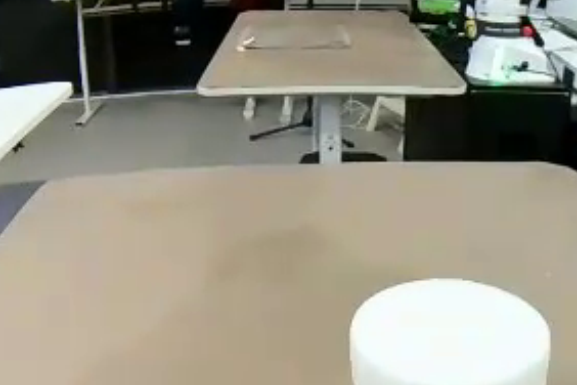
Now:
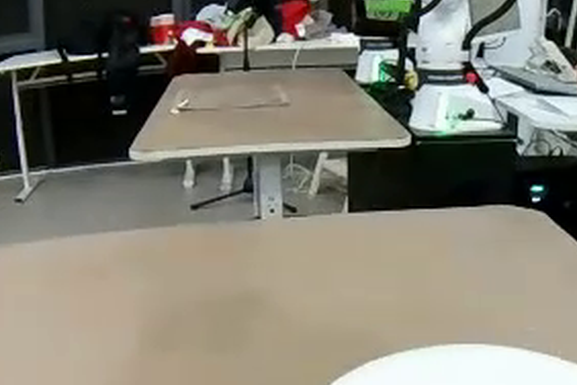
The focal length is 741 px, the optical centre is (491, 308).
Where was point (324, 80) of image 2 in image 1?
[386, 23]
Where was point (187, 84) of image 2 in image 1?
[252, 22]
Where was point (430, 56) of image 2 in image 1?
[489, 8]
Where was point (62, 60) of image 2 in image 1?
out of view
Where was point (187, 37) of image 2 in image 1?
out of view
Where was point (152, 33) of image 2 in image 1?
out of view
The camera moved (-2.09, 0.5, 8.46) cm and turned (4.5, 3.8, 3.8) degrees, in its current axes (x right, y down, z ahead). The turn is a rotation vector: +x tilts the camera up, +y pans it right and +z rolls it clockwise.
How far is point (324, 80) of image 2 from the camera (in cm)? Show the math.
Match in image 1: (386, 23)
Lens distortion: too large to triangulate
Depth by eye ≈ 221.1 cm
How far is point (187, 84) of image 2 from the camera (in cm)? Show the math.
Match in image 1: (252, 22)
Lens distortion: too large to triangulate
Depth by eye ≈ 213.2 cm
